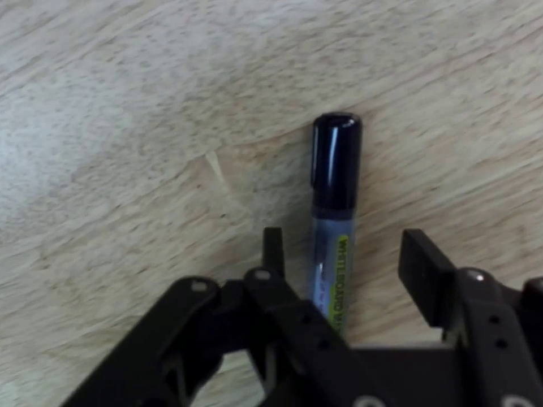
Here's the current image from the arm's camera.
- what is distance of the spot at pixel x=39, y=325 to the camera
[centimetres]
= 18.4
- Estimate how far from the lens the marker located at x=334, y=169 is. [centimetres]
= 15.4
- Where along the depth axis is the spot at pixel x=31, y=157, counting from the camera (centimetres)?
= 16.2
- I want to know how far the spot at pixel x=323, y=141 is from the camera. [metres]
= 0.153
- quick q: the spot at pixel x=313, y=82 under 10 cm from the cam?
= no
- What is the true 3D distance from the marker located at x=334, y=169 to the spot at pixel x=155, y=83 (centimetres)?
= 7.5
